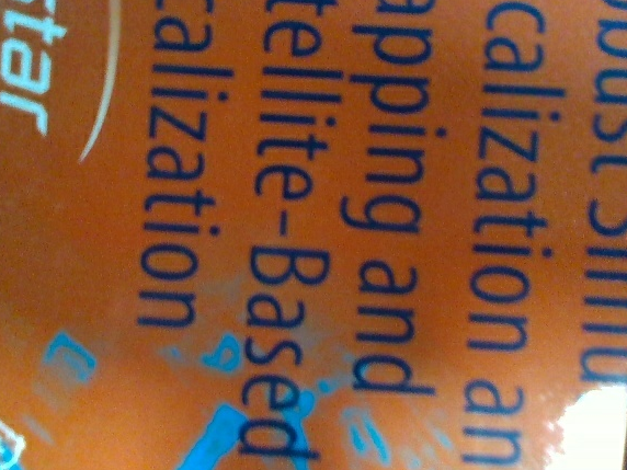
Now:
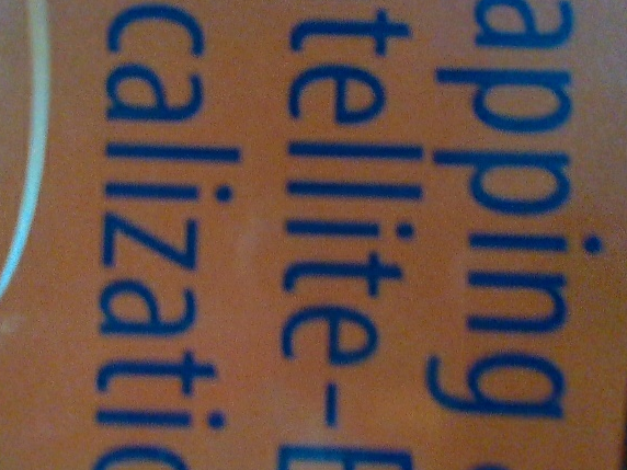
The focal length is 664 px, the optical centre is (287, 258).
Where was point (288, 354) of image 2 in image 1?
[259, 193]
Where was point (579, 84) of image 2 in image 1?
[437, 37]
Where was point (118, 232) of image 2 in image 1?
[159, 118]
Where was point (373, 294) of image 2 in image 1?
[310, 158]
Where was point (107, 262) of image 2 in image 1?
[152, 135]
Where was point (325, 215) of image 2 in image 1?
[283, 110]
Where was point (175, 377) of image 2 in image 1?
[191, 204]
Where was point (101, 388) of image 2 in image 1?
[147, 209]
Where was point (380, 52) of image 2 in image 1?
[319, 14]
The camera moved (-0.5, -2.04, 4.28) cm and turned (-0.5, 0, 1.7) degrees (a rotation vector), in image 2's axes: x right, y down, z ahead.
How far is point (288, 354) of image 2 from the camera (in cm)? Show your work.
Match in image 1: (259, 193)
Lens distortion: small
Without the rotation = (259, 193) rotated by (0.5, 0, -1.7) degrees = (257, 188)
Disparity in y = 188 - 354 = -166 px
Pixels from centre = 188 - 258 = -70 px
Depth = (focal length * move down - pixels from centre * move ahead) / disparity = (664 * (-2.04) - (-70) * 4.28) / (-166) = (-1354.56 - (-299.6)) / (-166) = -1054.96 / (-166) = 6.4 cm
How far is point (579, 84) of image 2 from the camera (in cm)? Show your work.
Match in image 1: (437, 37)
Lens distortion: small
Without the rotation = (437, 37) rotated by (0.5, 0, -1.7) degrees = (431, 26)
Disparity in x = 431 - 579 = -148 px
Pixels from centre = 431 - 287 = 144 px
Depth = (focal length * move right - pixels from centre * move ahead) / disparity = (664 * (-0.5) - 144 * 4.28) / (-148) = (-332 - 616.32) / (-148) = -948.32 / (-148) = 6.4 cm
